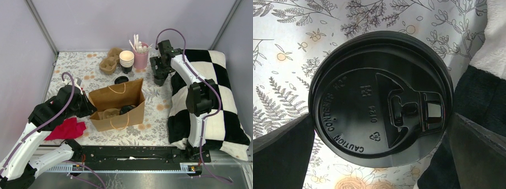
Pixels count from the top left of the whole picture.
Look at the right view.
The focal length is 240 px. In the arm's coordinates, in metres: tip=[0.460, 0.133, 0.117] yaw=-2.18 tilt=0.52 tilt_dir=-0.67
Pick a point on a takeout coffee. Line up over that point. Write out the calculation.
Takeout coffee: pixel (379, 100)
Spot straight below the gripper: (380, 118)
Gap right in the image ≈ 0.000 m
Gap up in the image ≈ 0.014 m
Image right, in the arm's axes = (cos(yaw), sin(yaw)) = (cos(-2.18), sin(-2.18)) = (-0.572, -0.820)
Image up, in the arm's axes = (-sin(yaw), cos(yaw)) = (0.820, -0.572)
Move = gap right × image right + gap up × image up = 0.000 × (-0.572, -0.820) + 0.014 × (0.820, -0.572) = (0.011, -0.008) m
Goal = tip + move = (0.460, 0.133) + (0.011, -0.008) = (0.471, 0.125) m
Distance to move = √(0.011² + (-0.008)²) = 0.014 m
Already lined up (within 0.02 m)? 0.014 < 0.02, so yes
